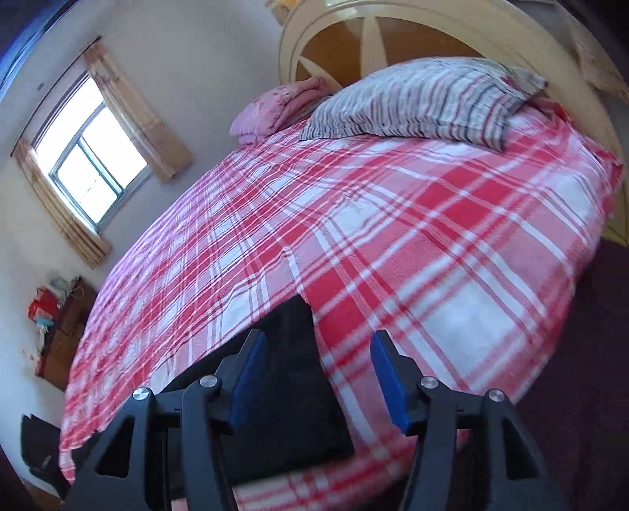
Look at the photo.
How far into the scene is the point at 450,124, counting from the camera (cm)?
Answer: 24.0 cm.
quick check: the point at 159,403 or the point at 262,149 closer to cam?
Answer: The point at 159,403.
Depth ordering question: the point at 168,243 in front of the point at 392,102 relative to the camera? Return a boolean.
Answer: False
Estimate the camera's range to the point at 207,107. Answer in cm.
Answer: 165.4 cm.
